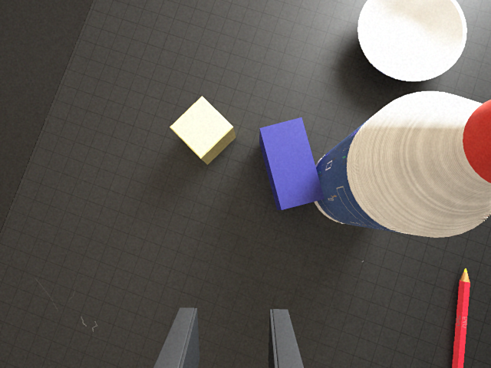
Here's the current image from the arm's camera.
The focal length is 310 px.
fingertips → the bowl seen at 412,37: 29.4 centimeters
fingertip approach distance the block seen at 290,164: 13.8 centimeters
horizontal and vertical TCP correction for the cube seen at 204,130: left by 3.1 centimeters; up by 4.7 centimeters
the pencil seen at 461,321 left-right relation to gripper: right
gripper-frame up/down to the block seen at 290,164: up by 2.6 centimeters
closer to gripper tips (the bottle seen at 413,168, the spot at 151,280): the bottle seen at 413,168
